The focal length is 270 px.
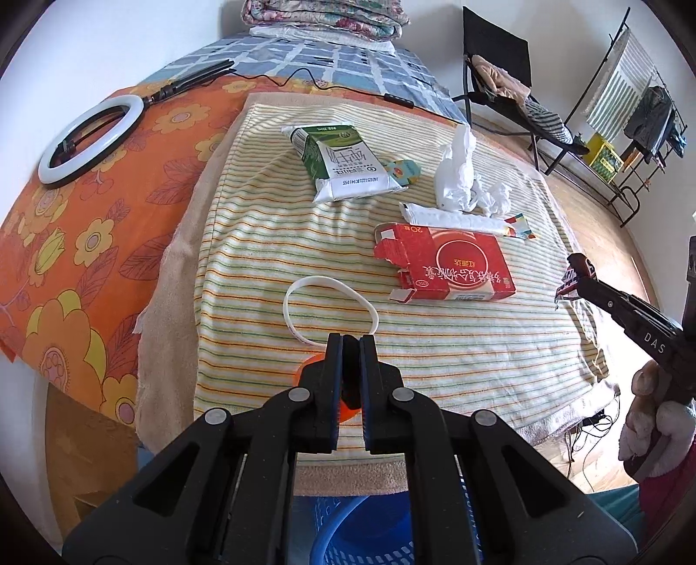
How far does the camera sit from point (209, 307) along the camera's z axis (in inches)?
7.16

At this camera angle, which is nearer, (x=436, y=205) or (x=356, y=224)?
(x=356, y=224)

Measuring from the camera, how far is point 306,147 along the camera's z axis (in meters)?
0.273

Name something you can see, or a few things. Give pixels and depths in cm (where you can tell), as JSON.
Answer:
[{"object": "white wristband", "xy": [329, 310], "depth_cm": 20.9}, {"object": "blue basket", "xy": [361, 535]}]

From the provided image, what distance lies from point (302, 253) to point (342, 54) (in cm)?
96.3

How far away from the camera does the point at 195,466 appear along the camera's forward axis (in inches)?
1.77

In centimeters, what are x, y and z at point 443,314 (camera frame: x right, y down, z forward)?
(8.6, 3.6, 23.1)

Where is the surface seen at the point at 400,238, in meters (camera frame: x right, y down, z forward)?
(0.046, -0.033, 0.239)

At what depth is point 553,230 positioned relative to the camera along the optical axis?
0.378 meters

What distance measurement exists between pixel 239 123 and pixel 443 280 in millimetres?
339

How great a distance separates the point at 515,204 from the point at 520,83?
1.230 m

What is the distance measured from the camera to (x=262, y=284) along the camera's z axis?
203mm

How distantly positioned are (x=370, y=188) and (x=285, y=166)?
0.106 m

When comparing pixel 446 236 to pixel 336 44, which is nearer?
pixel 446 236

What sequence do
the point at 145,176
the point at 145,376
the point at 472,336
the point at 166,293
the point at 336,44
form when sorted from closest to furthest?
the point at 145,376
the point at 166,293
the point at 472,336
the point at 145,176
the point at 336,44

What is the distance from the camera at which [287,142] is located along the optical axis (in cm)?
30.4

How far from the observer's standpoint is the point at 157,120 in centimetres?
31.2

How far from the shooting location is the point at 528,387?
0.214m
